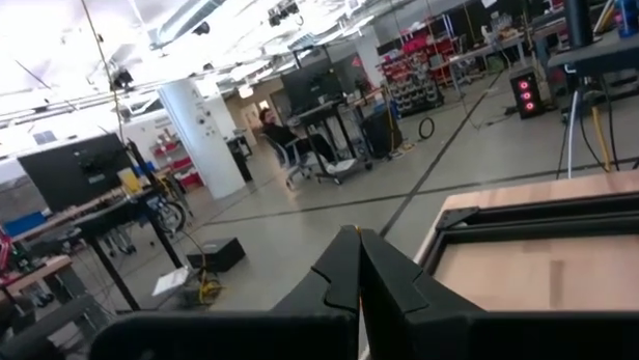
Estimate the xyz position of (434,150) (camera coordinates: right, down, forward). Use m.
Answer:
(1.310, -0.331, 3.817)

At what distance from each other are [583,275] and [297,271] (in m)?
2.331

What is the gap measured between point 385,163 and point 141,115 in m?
4.286

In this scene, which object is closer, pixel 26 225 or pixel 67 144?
pixel 67 144

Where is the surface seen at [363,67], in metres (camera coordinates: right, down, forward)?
(0.731, -1.857, 5.572)

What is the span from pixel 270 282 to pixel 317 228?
0.766 m

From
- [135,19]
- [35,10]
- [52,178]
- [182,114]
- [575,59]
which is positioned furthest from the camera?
[182,114]

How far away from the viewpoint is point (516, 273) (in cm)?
40.1

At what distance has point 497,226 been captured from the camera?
1.577 feet

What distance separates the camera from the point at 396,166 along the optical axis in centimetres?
386.0

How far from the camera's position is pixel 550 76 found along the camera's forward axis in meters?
3.565

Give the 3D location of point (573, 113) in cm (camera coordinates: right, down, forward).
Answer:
(70.5, -18.5, 91.2)

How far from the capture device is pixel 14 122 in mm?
4509

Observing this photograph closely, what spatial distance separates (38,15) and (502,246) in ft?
14.950

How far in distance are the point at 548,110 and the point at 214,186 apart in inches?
194.50

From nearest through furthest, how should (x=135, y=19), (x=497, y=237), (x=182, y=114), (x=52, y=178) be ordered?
1. (x=497, y=237)
2. (x=52, y=178)
3. (x=135, y=19)
4. (x=182, y=114)

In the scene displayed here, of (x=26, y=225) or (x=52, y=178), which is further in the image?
(x=26, y=225)

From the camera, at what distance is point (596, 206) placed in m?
0.431

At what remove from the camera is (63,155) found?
7.870 feet

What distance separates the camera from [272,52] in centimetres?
556.5

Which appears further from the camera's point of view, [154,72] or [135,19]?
[154,72]

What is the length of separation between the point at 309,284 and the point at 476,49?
239.94 inches

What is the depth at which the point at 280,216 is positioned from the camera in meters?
3.934
